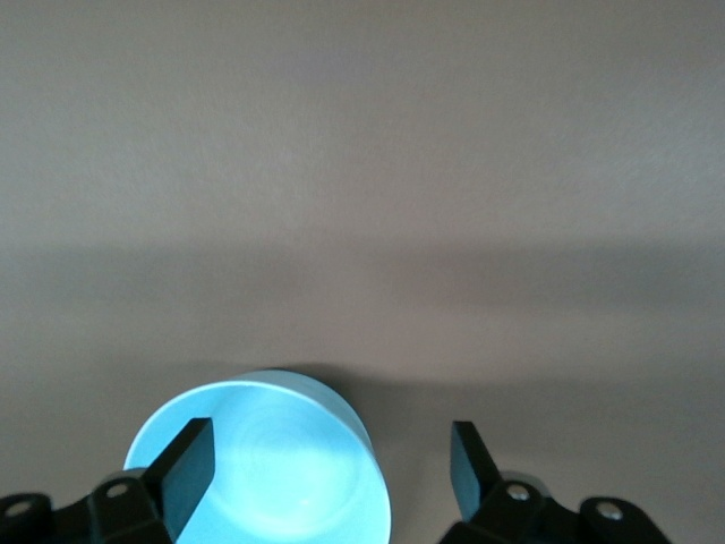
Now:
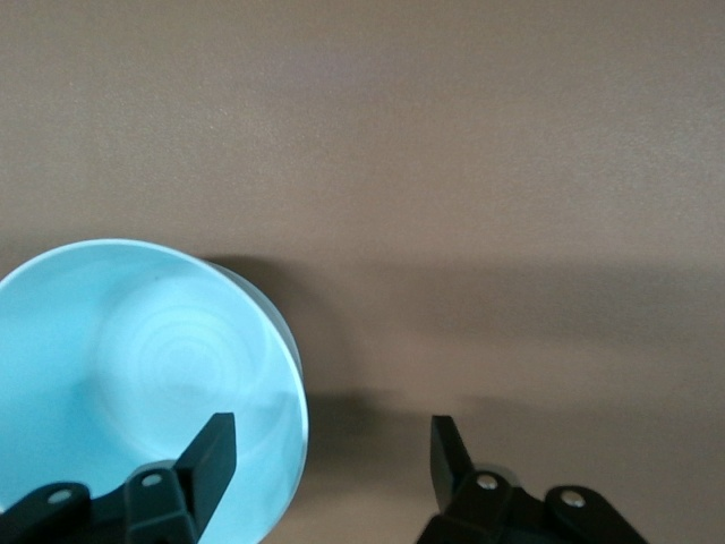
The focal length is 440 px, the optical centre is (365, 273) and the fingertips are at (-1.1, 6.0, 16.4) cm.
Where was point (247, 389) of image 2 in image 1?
[328, 459]
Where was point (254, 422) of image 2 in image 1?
[340, 484]
